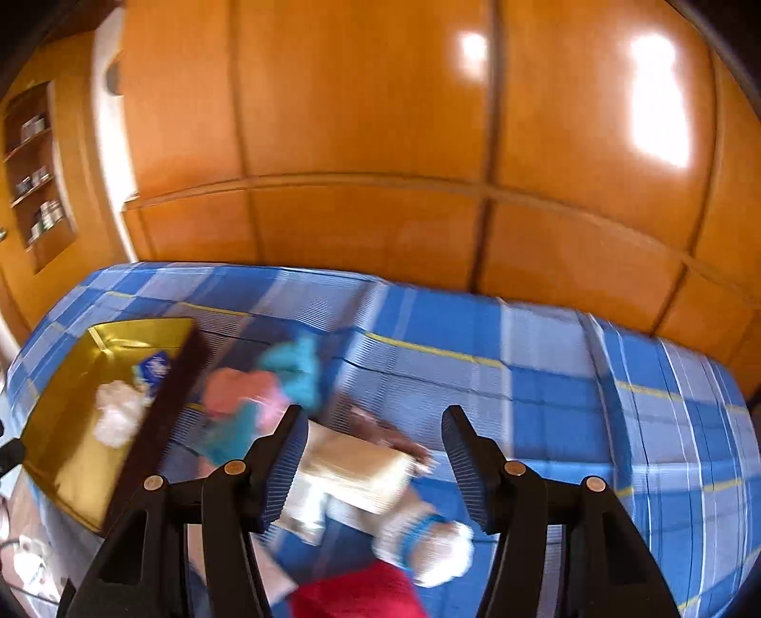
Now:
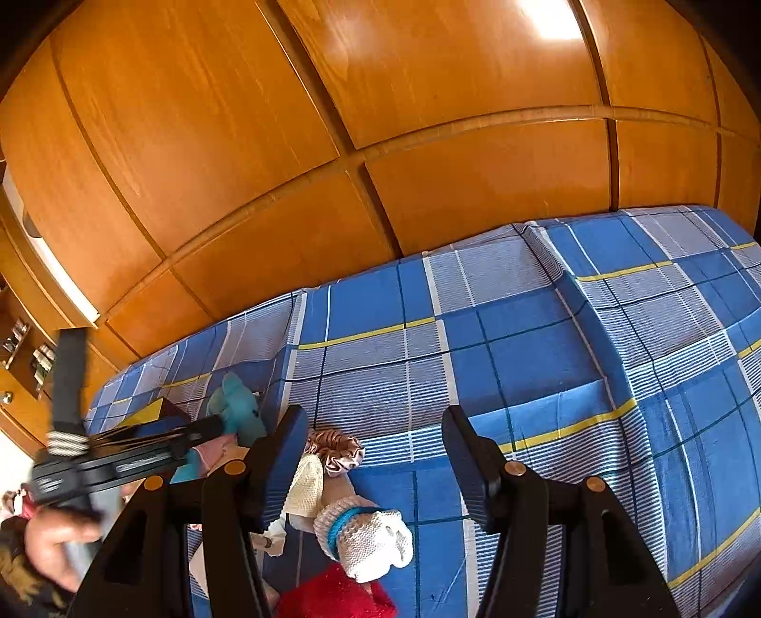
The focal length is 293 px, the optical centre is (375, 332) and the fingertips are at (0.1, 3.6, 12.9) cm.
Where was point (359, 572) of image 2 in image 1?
[428, 577]
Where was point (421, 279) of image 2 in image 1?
[496, 324]
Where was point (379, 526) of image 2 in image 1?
[459, 535]
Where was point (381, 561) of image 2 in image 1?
[452, 568]
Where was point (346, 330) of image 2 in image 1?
[419, 339]
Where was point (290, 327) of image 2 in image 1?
[361, 310]
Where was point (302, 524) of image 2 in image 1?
[347, 516]
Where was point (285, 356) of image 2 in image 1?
[350, 337]
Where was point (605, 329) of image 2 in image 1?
[626, 429]
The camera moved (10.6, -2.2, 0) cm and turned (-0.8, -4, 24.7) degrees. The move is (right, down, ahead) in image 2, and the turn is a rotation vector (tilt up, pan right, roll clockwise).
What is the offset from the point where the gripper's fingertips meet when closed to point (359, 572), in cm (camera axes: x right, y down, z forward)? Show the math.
Same point in image 1: (428, 577)
Lens distortion: too large to triangulate
Estimated depth ≈ 12.3 cm
Right of the camera ≈ -0.9 cm
Down from the camera ≈ 13.5 cm
Offset = (right, down, depth) − fingertips = (-0.9, 13.5, 12.3) − (0.1, 3.6, 12.9) = (-1.0, 9.9, -0.6) cm
Would the fingertips close on that exact spot? no
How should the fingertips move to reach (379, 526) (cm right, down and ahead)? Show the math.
Same point in image 1: (459, 535)
Lens distortion: too large to triangulate
Estimated depth ≈ 14.0 cm
Right of the camera ≈ 0.2 cm
Down from the camera ≈ 11.0 cm
Offset = (right, down, depth) − fingertips = (0.2, 11.0, 14.0) − (0.1, 3.6, 12.9) = (0.1, 7.4, 1.1) cm
Would the fingertips close on that exact spot? no
